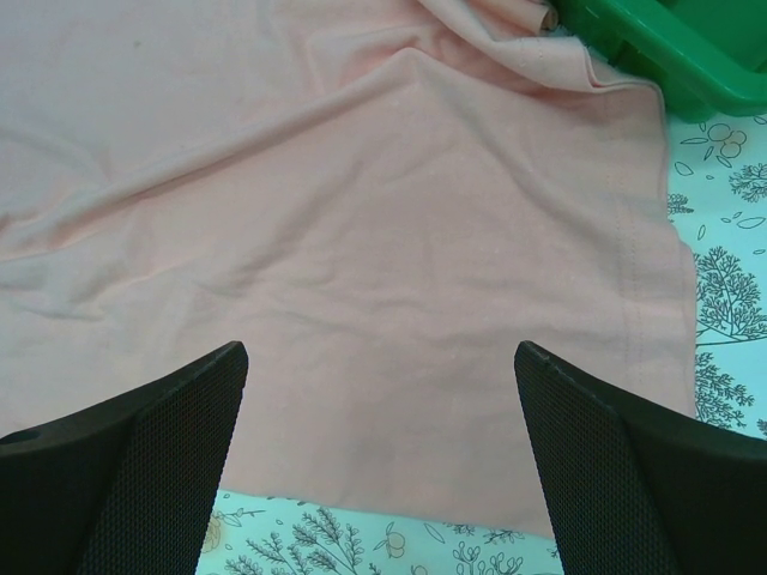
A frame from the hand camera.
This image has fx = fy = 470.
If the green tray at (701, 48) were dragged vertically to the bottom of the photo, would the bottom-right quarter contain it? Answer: yes
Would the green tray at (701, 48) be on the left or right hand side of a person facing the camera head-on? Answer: left
